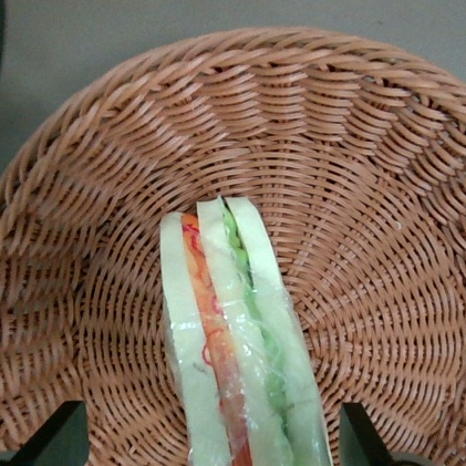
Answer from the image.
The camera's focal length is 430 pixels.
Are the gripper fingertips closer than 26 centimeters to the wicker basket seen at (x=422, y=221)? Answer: yes
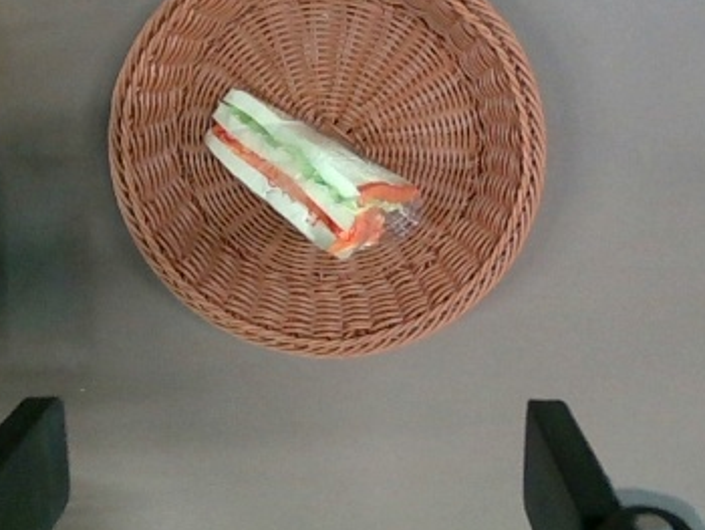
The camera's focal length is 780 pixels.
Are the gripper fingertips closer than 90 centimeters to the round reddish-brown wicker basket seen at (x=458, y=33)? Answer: yes
